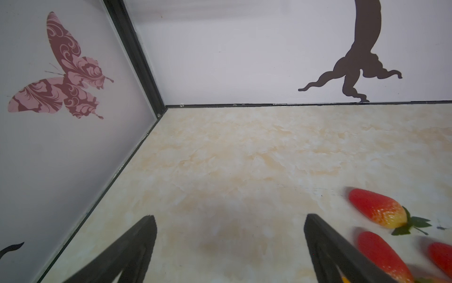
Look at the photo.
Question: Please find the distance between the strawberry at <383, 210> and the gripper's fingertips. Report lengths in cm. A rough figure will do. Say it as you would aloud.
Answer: Twenty-three centimetres

